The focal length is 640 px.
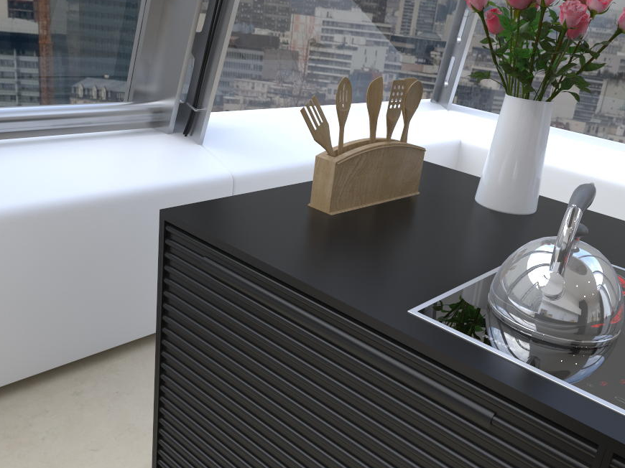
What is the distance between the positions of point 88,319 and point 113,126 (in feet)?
2.41

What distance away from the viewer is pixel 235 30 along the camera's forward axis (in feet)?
8.99

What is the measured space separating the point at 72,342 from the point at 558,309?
1693 millimetres

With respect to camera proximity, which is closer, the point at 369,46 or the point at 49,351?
the point at 49,351

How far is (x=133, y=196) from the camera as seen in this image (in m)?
2.15

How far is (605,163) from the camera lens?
326cm

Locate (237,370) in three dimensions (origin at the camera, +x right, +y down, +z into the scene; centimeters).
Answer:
(-15, 28, 129)

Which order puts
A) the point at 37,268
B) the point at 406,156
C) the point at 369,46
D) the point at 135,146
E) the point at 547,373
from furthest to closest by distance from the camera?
the point at 369,46 > the point at 135,146 > the point at 37,268 > the point at 406,156 > the point at 547,373

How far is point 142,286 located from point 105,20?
0.97 m

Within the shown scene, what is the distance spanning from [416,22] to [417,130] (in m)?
0.63

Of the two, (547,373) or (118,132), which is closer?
(547,373)

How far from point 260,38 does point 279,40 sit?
0.41 ft

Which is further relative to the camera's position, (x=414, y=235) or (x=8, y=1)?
(x=8, y=1)

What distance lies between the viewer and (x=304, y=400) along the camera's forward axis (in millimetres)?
1171

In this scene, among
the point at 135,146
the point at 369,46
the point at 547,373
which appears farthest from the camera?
the point at 369,46

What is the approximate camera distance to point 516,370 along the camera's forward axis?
0.90 m

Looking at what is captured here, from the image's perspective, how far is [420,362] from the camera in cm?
96

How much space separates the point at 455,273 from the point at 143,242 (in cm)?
135

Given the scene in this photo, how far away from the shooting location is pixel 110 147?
2.31 m

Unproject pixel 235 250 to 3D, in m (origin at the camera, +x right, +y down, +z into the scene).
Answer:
(-0.14, 0.03, 1.21)

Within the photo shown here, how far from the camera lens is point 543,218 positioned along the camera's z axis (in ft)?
5.28

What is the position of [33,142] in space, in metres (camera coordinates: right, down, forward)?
(-0.95, -0.31, 2.20)

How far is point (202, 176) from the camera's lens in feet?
7.77
